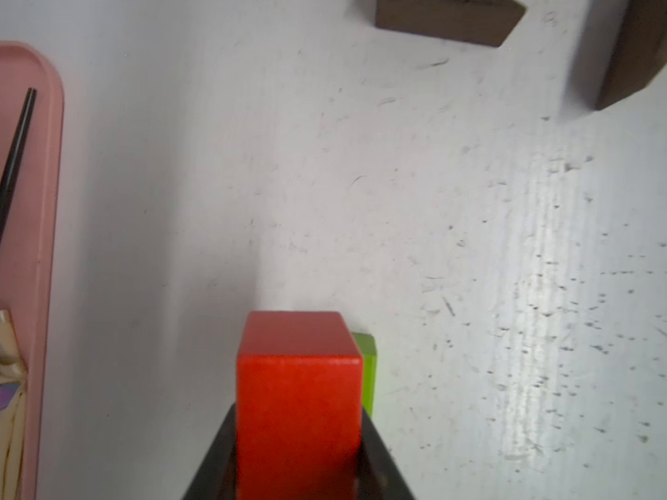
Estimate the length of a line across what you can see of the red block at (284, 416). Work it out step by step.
True span ≈ 2.9 cm
Edge pixels: (236, 416), (360, 418)
Apparent span = √((360 − 236)² + (418 − 416)²) = 124 px
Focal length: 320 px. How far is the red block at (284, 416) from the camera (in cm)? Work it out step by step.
Distance = focal length × true span ÷ apparent span = 320 × 2.9 ÷ 124 = 7.5 cm
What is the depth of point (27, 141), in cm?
21.7
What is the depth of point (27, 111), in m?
0.213
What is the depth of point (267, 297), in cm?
18.7
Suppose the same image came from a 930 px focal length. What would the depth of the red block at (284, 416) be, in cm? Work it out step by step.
Distance = focal length × true span ÷ apparent span = 930 × 2.9 ÷ 124 = 21.8 cm
